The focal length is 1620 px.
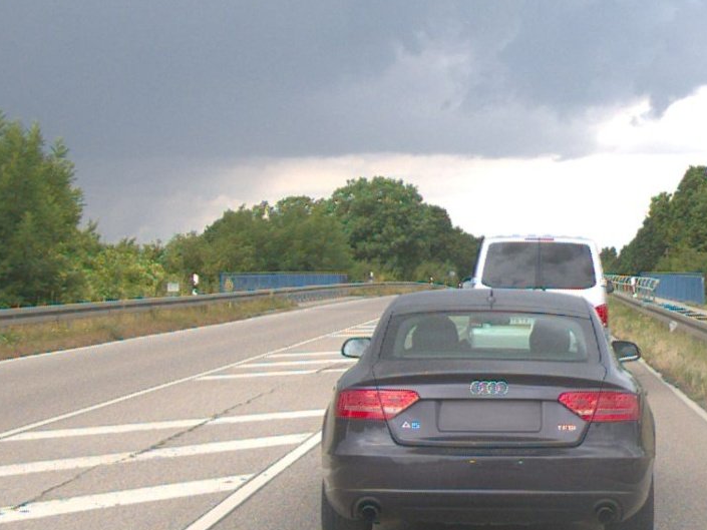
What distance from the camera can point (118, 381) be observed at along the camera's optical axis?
2319 cm

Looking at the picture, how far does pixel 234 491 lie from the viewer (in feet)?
37.7

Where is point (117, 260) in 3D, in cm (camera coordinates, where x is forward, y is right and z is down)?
(5174, -722, -12)

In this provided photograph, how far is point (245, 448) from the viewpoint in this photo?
14.3 metres

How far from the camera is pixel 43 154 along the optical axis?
43345mm

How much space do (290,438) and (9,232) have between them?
2940 cm

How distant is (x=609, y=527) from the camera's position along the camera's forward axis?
30.9 ft

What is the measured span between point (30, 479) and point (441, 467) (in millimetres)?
5139

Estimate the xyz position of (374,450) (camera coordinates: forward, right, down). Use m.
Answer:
(8.07, 0.11, 0.87)

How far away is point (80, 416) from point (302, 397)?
341 cm

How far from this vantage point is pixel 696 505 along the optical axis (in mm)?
10567

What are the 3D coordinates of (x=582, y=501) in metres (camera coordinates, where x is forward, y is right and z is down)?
(7.93, 1.13, 1.12)

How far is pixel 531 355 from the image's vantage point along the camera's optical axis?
8419mm

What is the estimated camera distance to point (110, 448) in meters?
14.3

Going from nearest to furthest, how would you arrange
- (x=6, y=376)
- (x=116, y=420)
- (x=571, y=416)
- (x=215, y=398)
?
(x=571, y=416), (x=116, y=420), (x=215, y=398), (x=6, y=376)

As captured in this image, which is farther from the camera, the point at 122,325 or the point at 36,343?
the point at 122,325

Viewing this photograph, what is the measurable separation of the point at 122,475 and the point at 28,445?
252 cm

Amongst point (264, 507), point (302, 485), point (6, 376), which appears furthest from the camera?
point (6, 376)

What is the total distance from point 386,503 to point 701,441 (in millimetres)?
7323

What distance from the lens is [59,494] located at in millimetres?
11438

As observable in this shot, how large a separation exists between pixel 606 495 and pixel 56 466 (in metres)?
6.26

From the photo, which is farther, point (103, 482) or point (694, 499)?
point (103, 482)
